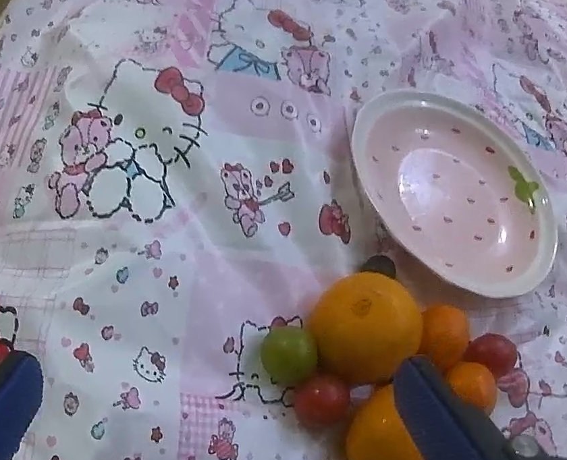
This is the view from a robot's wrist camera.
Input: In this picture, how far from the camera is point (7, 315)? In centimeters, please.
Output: 18.2
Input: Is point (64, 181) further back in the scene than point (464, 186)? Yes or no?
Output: No
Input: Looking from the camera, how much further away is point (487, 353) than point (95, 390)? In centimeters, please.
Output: 6.9
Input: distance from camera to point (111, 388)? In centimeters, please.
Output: 17.6
